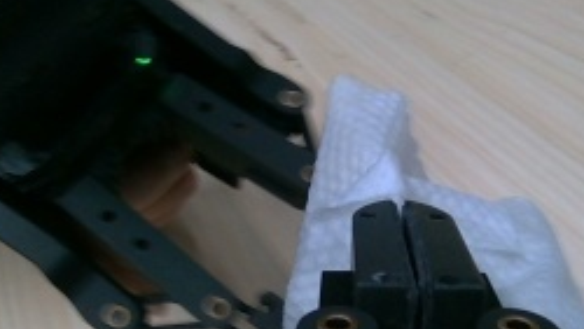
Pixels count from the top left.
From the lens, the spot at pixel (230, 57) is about 14.4 cm away.
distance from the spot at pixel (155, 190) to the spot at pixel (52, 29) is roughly 6.4 cm
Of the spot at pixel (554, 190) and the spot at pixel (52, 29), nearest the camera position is the spot at pixel (52, 29).
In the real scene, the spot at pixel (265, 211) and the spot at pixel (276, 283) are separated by 3.8 cm, point to point.
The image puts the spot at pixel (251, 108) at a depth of 14.9 cm.
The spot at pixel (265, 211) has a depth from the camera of 23.0 cm.
